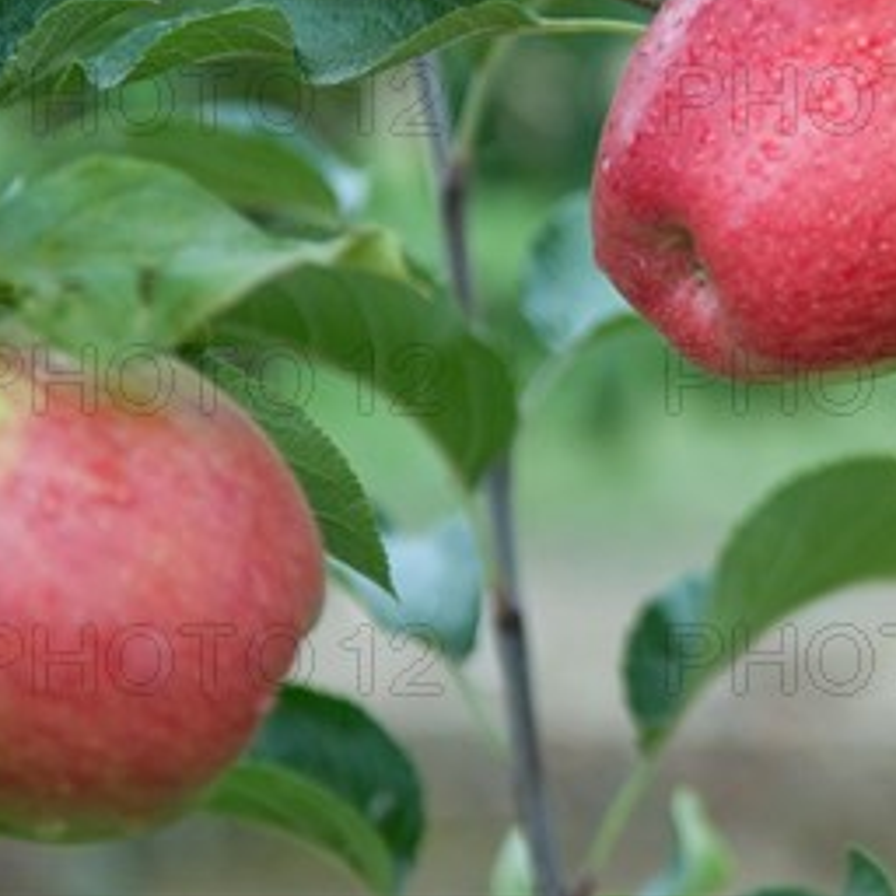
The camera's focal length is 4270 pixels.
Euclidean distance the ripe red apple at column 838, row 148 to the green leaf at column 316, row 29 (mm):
92
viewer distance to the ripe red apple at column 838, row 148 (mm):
630
